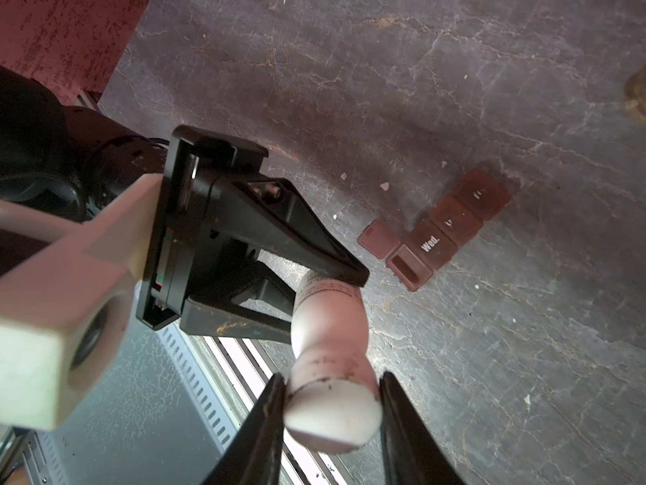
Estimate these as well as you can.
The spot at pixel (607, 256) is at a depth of 8.4 inches.
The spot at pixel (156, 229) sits 5.1 inches from the camera.
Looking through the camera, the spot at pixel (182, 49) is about 16.4 inches away.
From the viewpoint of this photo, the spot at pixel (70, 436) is 19.3 inches away.
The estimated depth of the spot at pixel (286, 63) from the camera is 13.4 inches.
